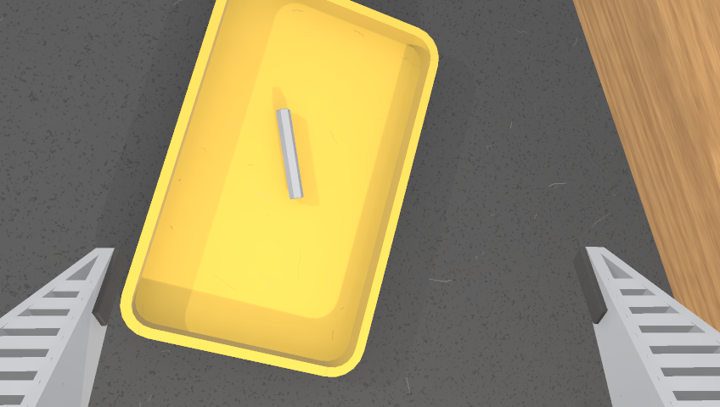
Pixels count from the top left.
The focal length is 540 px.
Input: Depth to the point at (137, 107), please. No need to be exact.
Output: About 21 cm.
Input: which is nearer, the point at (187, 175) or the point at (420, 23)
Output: The point at (187, 175).
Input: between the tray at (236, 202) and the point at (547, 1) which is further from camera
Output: The point at (547, 1).
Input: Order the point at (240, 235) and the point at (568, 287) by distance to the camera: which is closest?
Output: The point at (240, 235).
